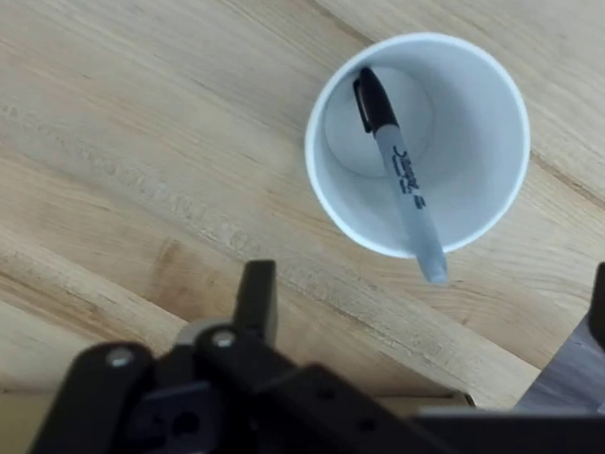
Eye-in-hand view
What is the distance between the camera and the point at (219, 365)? 10.8 centimetres
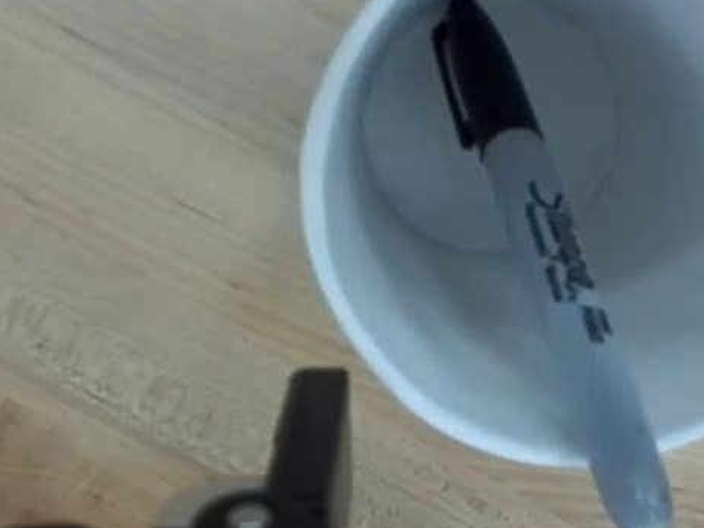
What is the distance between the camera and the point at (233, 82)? 26.8 centimetres
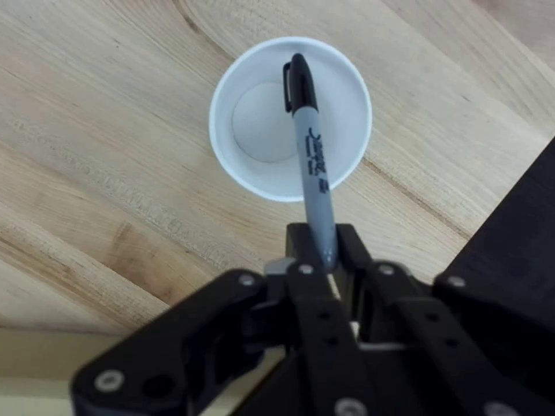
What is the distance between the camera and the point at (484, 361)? 8.6 centimetres
